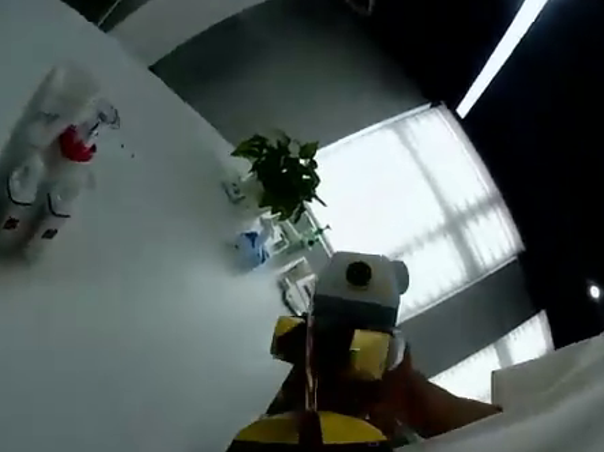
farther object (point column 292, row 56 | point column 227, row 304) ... point column 292, row 56
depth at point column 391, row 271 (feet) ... 0.8
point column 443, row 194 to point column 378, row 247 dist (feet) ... 2.6
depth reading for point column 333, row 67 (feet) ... 8.6
